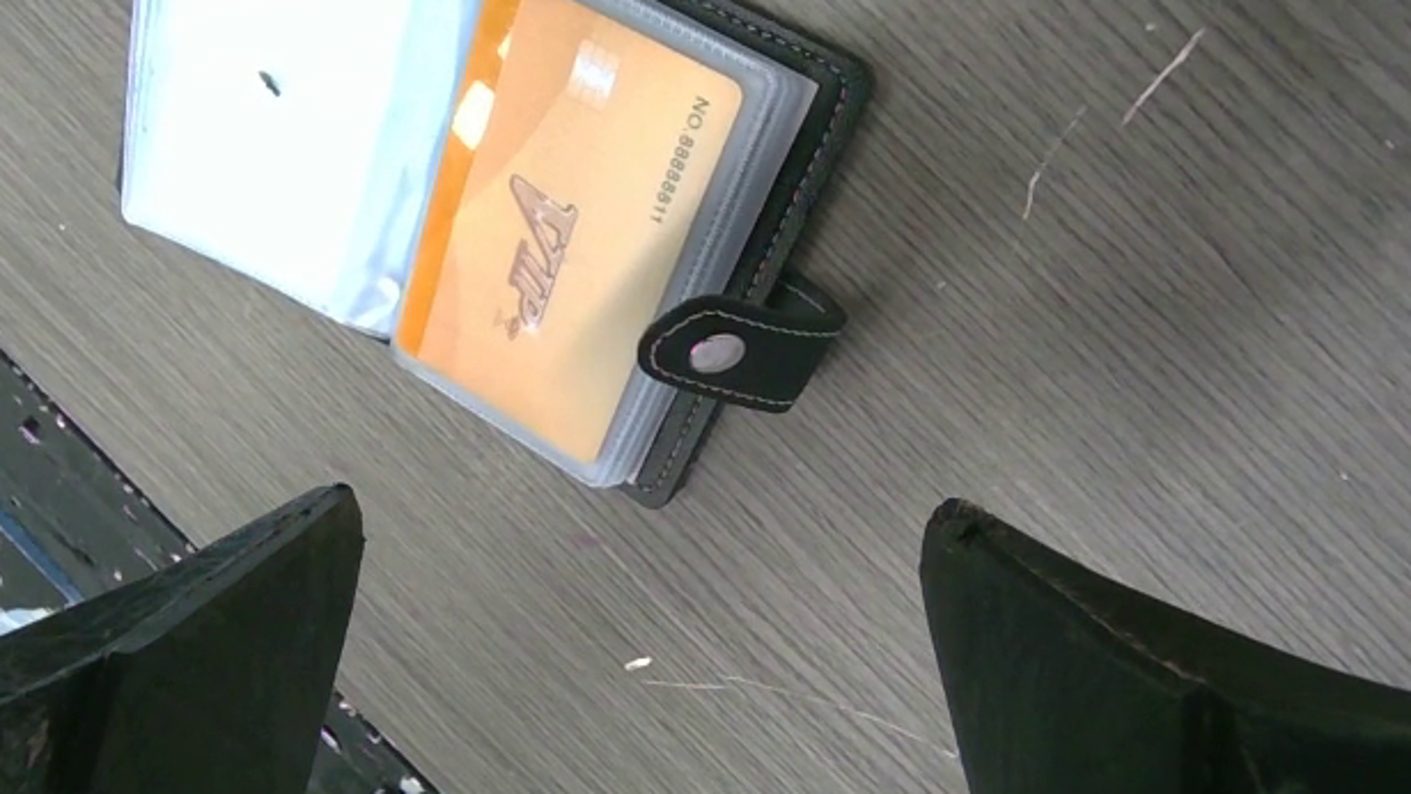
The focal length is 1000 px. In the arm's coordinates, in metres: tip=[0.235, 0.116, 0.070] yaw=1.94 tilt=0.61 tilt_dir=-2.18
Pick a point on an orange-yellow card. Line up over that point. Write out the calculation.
Orange-yellow card: at (597, 113)
Where the gripper would land: (751, 375)
Offset right in the image ≈ -0.027 m
Offset up in the image ≈ 0.052 m
Image right, in the arm's axes = (cos(yaw), sin(yaw)) = (cos(1.94), sin(1.94)) = (-0.361, 0.933)
Image up, in the arm's axes = (-sin(yaw), cos(yaw)) = (-0.933, -0.361)
Move = offset right × image right + offset up × image up = -0.027 × (-0.361, 0.933) + 0.052 × (-0.933, -0.361) = (-0.039, -0.044) m
New position = tip + move = (0.235, 0.116) + (-0.039, -0.044) = (0.196, 0.072) m
Length of the move = √((-0.039)² + (-0.044)²) = 0.059 m
Lined up to begin with (within 0.02 m)? 0.059 ≥ 0.02, so no
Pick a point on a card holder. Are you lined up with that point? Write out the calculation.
Card holder: at (730, 347)
Where the gripper would land: (751, 375)
Offset right in the image ≈ 0.005 m, after correcting for the viewing angle (in raw pixels, the point is left of the landing spot)
Offset up in the image ≈ 0.018 m
Image right, in the arm's axes = (cos(yaw), sin(yaw)) = (cos(1.94), sin(1.94)) = (-0.361, 0.933)
Image up, in the arm's axes = (-sin(yaw), cos(yaw)) = (-0.933, -0.361)
Move = offset right × image right + offset up × image up = 0.005 × (-0.361, 0.933) + 0.018 × (-0.933, -0.361) = (-0.019, -0.002) m
New position = tip + move = (0.235, 0.116) + (-0.019, -0.002) = (0.216, 0.114) m
Length of the move = √((-0.019)² + (-0.002)²) = 0.019 m
Lined up (within 0.02 m)? 0.019 < 0.02, so yes
